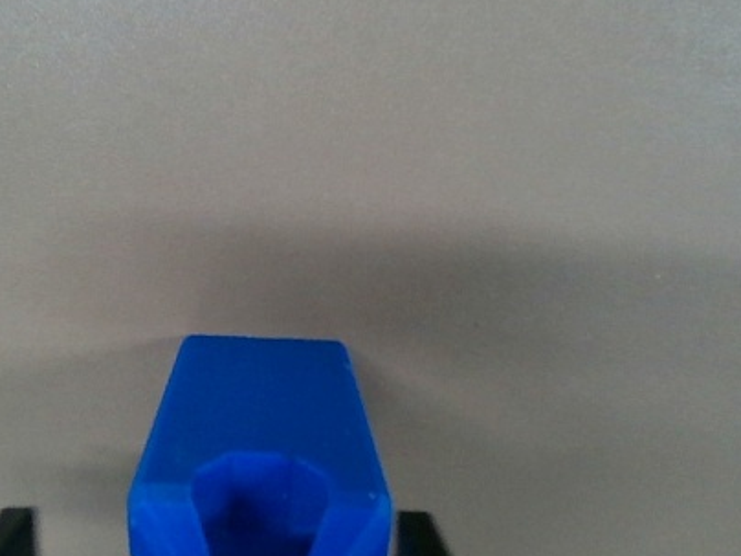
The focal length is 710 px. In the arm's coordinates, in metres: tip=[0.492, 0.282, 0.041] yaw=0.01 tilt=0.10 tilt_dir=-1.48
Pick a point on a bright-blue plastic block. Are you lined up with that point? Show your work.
Bright-blue plastic block: at (257, 494)
Where the gripper would land: (228, 517)
Error right in the picture ~ 0.007 m
Error up in the picture ~ 0.019 m
Picture right, in the arm's axes = (cos(yaw), sin(yaw)) = (cos(0.01), sin(0.01)) = (1.000, 0.010)
Picture up, in the arm's axes = (-sin(yaw), cos(yaw)) = (-0.010, 1.000)
Move = error right * picture right + error up * picture up = 0.007 * (1.000, 0.010) + 0.019 * (-0.010, 1.000) = (0.007, 0.019) m
Goal = tip + move = (0.492, 0.282) + (0.007, 0.019) = (0.499, 0.301) m
Distance to move = sqrt(0.007**2 + 0.019**2) = 0.02025 m
Lined up (within 0.02 m)? 0.02025 >= 0.02, so no
